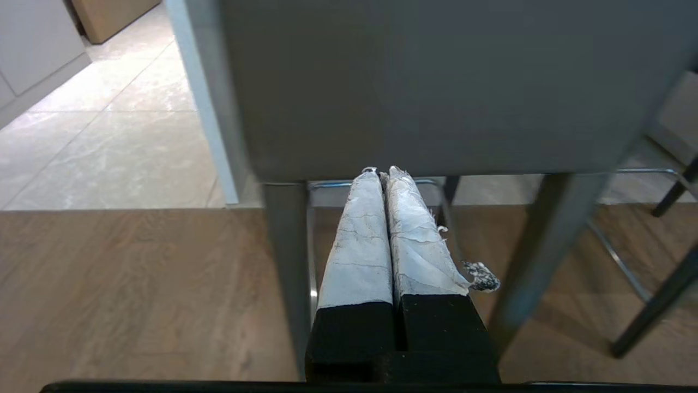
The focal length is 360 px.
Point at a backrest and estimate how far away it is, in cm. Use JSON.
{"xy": [432, 86], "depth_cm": 28.3}
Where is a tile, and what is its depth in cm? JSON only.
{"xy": [134, 164], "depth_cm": 120.7}
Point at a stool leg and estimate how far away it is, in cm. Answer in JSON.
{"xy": [662, 303], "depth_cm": 63.0}
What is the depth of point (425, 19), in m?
0.246
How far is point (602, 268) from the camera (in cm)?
92.2
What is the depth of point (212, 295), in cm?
85.2
